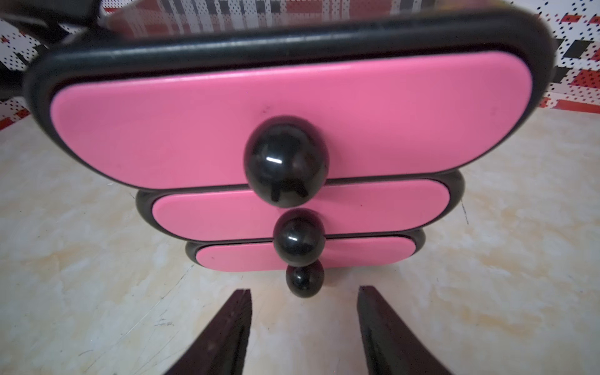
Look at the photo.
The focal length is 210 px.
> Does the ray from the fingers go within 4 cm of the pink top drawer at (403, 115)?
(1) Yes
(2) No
2
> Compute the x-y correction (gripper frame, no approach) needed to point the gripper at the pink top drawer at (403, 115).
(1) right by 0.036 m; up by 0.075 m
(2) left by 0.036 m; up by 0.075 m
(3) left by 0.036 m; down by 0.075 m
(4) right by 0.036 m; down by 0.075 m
1
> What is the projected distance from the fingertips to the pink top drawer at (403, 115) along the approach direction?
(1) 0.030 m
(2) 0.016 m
2
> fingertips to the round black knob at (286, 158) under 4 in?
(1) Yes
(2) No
1
